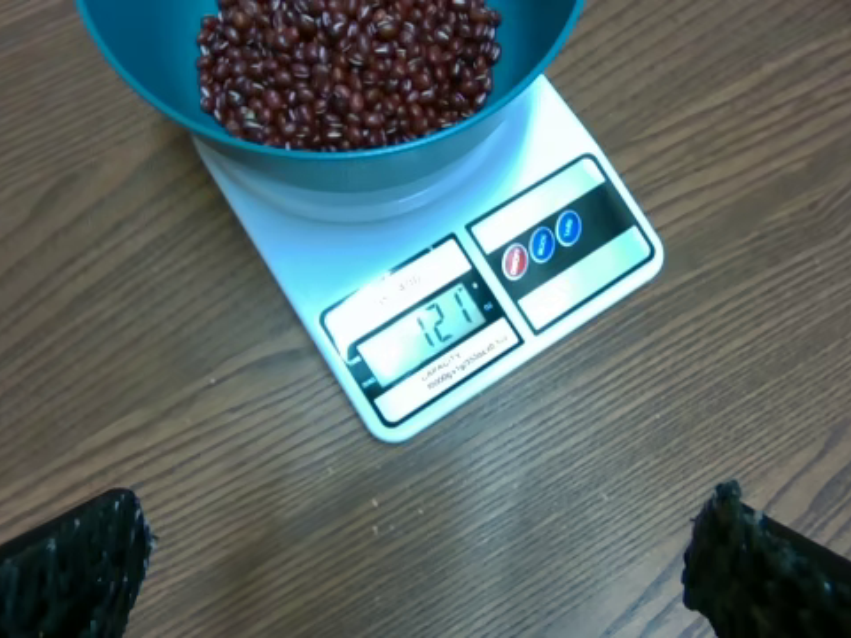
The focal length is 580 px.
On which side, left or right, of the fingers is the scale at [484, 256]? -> right
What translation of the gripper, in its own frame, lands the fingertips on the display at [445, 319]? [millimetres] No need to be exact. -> 7 millimeters to the right, 33 millimeters down, 145 millimeters forward
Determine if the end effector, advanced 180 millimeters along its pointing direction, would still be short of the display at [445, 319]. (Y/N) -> N
